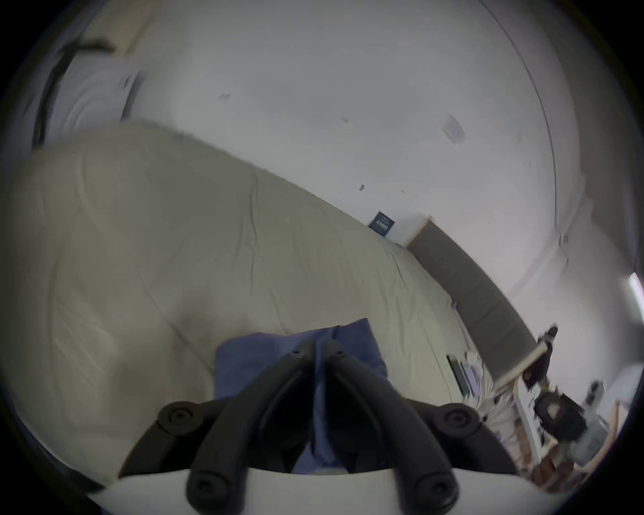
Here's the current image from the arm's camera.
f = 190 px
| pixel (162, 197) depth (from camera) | 10.6 inches |
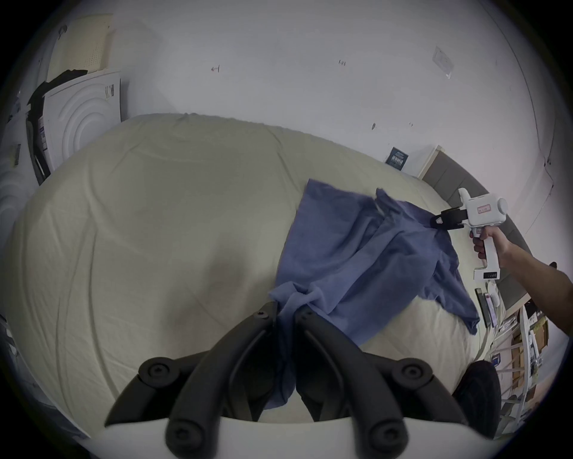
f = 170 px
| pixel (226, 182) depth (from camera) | 12.4 inches |
